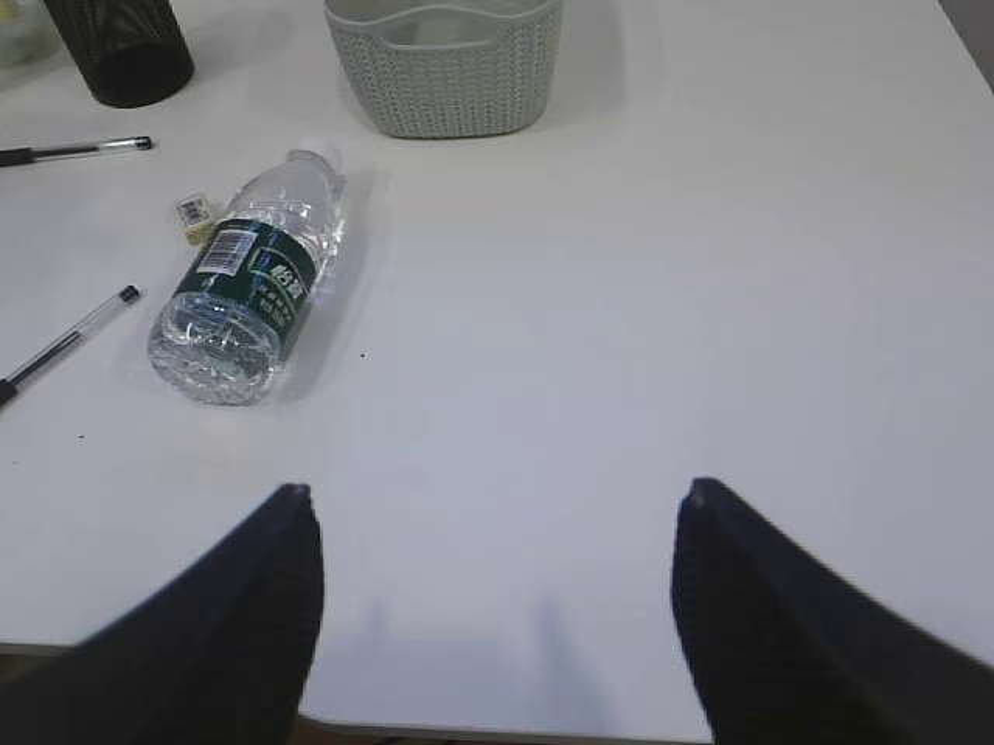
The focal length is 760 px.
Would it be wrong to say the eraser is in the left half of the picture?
no
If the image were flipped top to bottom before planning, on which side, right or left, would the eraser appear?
left
